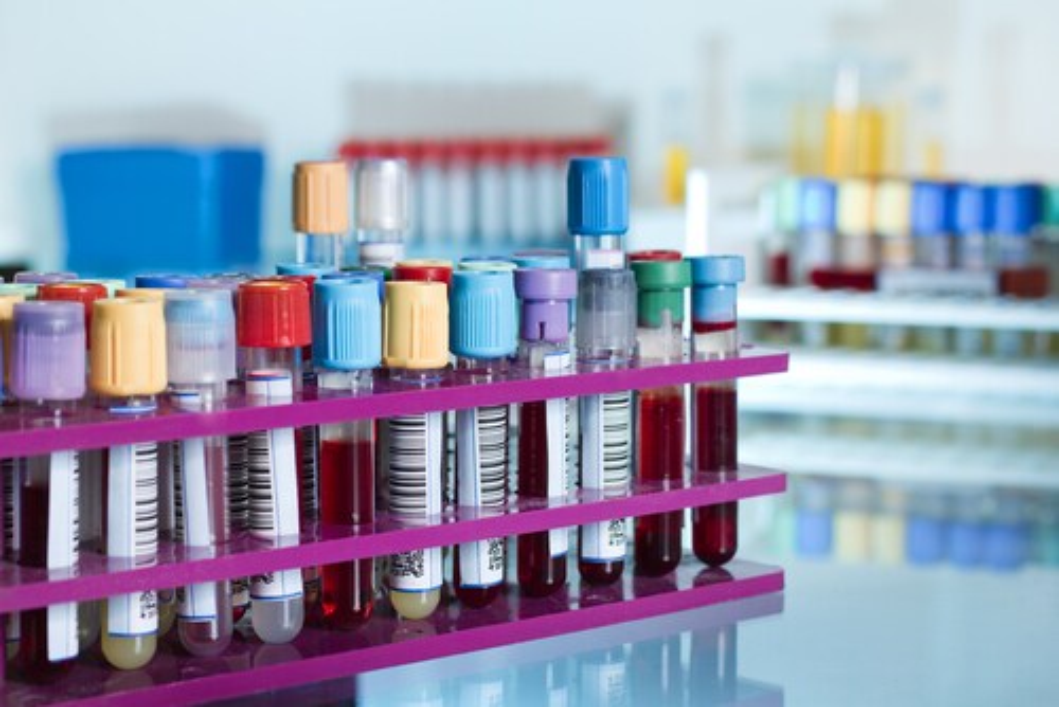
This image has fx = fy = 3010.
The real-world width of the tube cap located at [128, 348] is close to 1.6 centimeters.
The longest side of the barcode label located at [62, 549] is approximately 4.6 centimeters.
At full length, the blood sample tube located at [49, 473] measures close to 8.4 centimeters.
